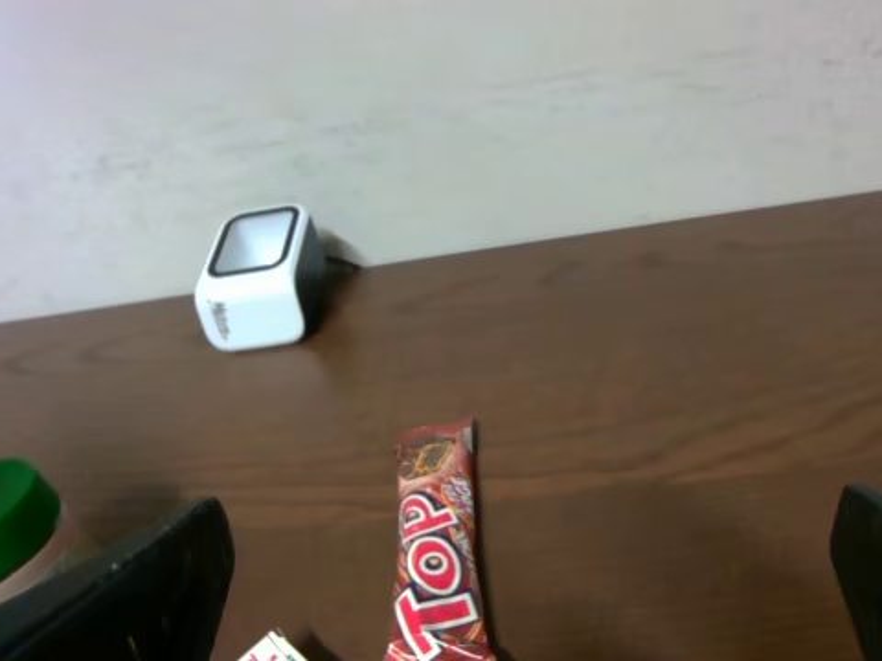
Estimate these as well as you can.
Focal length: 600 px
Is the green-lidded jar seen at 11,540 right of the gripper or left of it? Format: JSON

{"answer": "left"}

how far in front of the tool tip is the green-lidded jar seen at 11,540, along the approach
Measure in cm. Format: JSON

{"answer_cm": 11.5}

